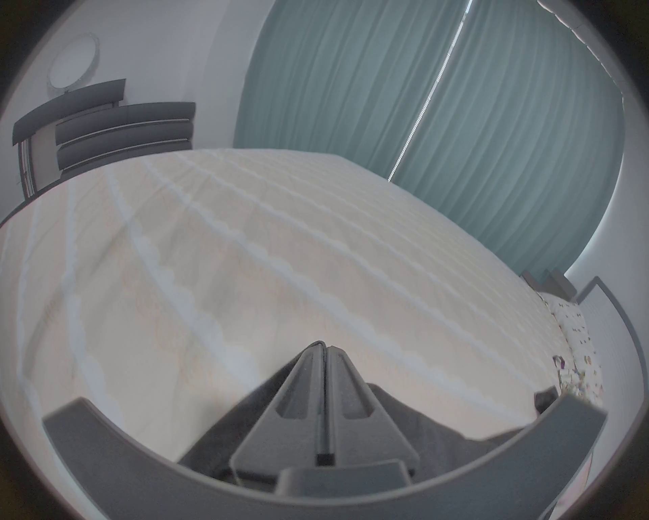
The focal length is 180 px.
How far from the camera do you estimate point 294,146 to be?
4.527 ft

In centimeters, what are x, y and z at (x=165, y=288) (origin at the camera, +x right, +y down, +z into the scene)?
(-11.2, 2.0, 9.7)

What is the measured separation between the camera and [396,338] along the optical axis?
0.452ft

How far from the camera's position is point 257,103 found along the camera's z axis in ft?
4.24

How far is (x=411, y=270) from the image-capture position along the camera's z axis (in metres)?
0.23

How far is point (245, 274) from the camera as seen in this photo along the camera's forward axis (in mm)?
134

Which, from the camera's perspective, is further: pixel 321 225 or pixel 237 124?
pixel 237 124

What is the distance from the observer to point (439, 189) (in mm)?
1016

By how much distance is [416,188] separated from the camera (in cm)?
109.2

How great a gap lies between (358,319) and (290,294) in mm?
59

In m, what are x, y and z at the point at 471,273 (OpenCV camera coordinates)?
(0.342, 0.030, 0.332)

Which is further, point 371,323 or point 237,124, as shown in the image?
point 237,124

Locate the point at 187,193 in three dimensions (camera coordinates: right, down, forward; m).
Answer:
(-0.182, -0.089, 0.190)

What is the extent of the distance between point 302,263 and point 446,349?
0.559 feet

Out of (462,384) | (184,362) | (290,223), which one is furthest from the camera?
(290,223)

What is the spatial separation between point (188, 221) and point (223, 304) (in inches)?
4.32

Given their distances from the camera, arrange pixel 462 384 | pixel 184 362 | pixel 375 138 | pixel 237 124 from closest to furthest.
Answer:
pixel 184 362 < pixel 462 384 < pixel 375 138 < pixel 237 124

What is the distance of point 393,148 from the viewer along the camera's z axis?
3.390 feet

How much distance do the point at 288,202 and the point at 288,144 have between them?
151.3 centimetres

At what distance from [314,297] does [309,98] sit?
1636 mm

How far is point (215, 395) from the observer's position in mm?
69

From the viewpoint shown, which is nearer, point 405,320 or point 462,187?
point 405,320

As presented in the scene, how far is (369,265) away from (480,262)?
50.7cm
